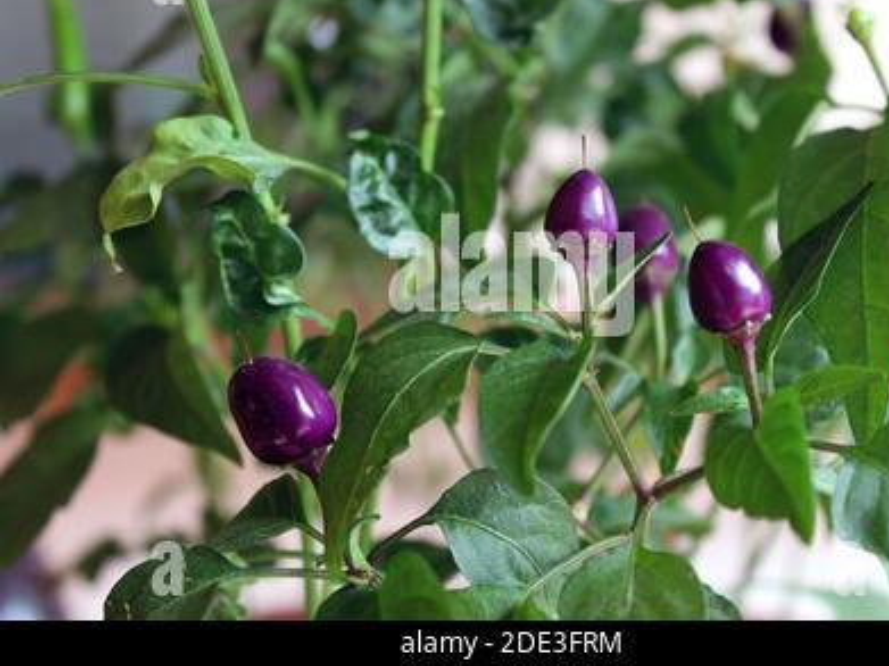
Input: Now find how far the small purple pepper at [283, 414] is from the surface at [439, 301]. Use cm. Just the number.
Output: 4.2
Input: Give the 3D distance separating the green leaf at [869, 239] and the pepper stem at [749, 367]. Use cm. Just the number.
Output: 3.3
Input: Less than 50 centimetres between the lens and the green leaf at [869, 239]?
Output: yes
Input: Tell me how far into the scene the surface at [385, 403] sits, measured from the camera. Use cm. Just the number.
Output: 30.9
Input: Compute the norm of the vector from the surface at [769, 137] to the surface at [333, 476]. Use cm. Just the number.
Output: 13.9
